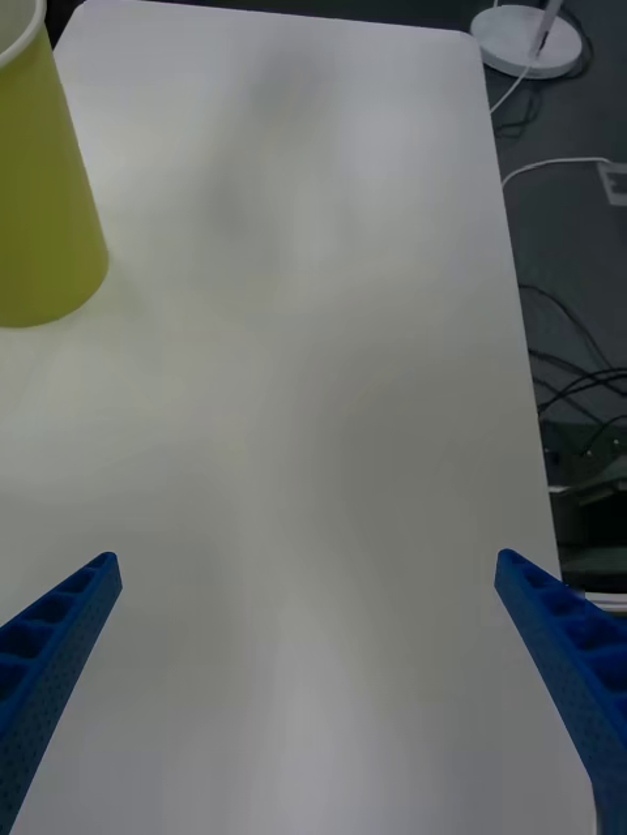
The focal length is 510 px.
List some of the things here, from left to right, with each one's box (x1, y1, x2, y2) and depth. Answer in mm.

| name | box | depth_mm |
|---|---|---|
| yellow-green paper cup | [0, 0, 107, 326] | 443 |
| white round lamp base | [470, 5, 583, 80] | 2057 |
| black cable | [494, 5, 594, 140] | 1923 |
| black cable | [519, 283, 613, 369] | 1542 |
| black cable | [528, 348, 624, 395] | 1463 |

